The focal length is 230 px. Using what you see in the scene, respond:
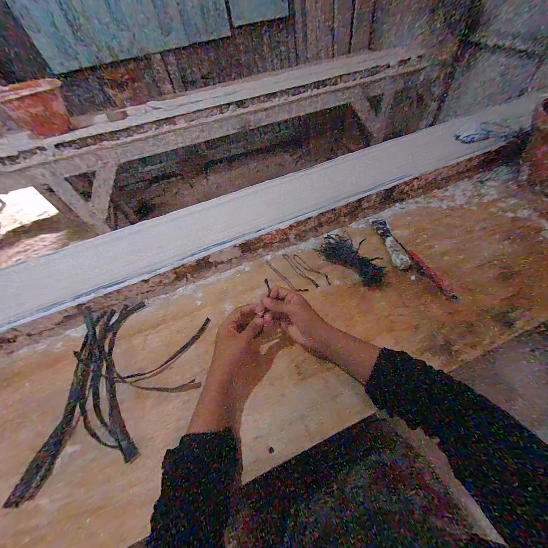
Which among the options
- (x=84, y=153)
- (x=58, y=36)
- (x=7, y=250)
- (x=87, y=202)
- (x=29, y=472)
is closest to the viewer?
(x=29, y=472)

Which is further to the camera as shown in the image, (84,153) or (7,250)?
(7,250)

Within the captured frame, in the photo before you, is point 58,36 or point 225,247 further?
point 58,36

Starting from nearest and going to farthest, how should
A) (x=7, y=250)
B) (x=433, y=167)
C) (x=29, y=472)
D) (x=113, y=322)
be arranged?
1. (x=29, y=472)
2. (x=113, y=322)
3. (x=433, y=167)
4. (x=7, y=250)

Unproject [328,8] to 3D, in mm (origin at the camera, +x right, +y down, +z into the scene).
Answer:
(328, -1593, 1387)

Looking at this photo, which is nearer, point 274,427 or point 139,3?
point 274,427

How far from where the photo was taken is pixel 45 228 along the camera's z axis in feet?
6.724

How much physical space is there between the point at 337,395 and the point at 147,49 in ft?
7.704

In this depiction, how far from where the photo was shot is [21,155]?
978 mm

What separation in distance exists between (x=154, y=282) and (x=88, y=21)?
194.5cm

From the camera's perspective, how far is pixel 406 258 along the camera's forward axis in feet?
1.648

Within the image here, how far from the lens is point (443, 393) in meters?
0.313

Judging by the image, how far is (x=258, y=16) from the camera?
4.960ft

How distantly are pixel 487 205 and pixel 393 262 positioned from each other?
36.1cm

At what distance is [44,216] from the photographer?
203.1cm

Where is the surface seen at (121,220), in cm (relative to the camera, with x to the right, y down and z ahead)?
(-91.7, -32.4, 139.4)

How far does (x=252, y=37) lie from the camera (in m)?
1.620

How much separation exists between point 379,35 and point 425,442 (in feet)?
5.412

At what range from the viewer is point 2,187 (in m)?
1.015

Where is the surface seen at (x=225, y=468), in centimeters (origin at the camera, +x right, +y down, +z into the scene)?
(-6.7, 26.7, 31.8)

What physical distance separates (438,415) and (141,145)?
147.1cm

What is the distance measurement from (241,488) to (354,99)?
5.471 feet

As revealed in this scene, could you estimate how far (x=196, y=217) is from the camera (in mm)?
575
